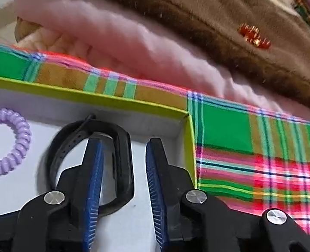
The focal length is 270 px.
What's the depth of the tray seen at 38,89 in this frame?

About 0.163m from the camera.

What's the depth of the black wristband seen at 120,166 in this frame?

About 0.160m from the camera.

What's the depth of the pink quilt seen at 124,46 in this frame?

About 0.303m from the camera.

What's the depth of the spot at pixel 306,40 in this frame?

About 0.383m from the camera.

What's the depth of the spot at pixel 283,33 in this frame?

About 0.382m from the camera.

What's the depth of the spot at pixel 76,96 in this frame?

About 0.166m from the camera.

